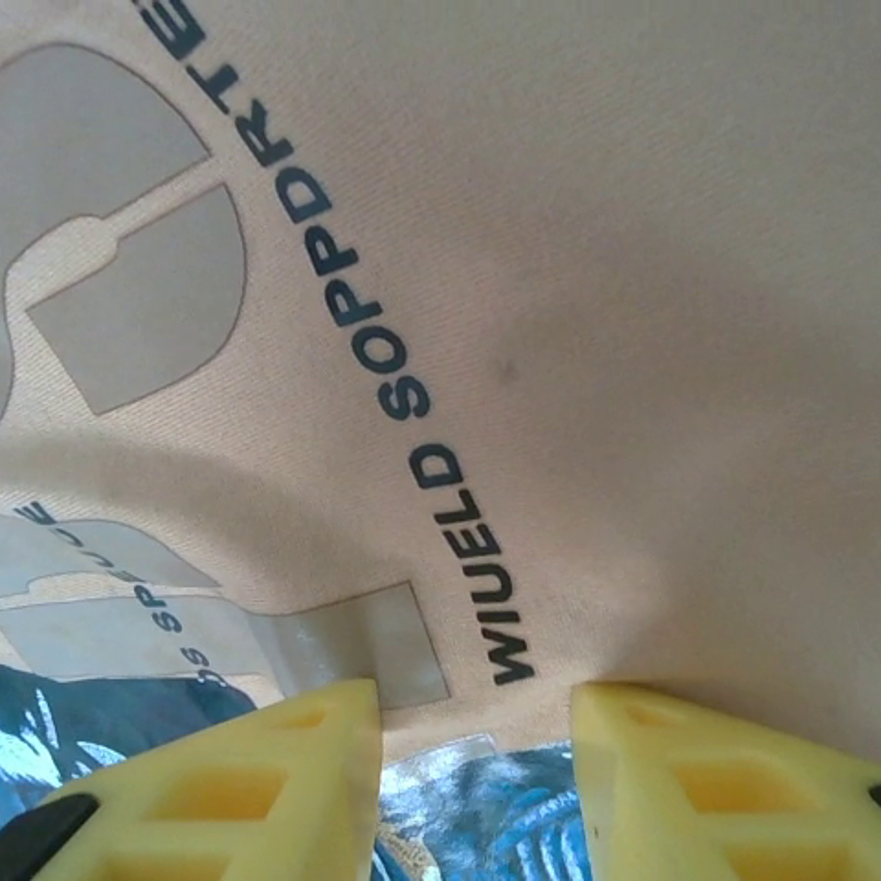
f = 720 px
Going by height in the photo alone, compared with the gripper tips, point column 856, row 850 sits lower.
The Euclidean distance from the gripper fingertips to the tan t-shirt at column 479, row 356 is 48mm.
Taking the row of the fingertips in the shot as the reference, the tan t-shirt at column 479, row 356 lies above it.
